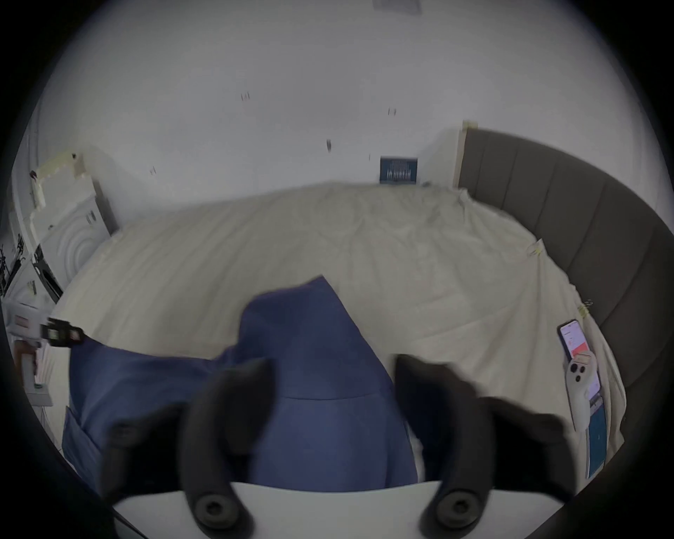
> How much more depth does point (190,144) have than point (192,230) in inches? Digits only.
4.2
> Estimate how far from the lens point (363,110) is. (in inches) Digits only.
25.4
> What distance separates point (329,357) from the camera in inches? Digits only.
9.4
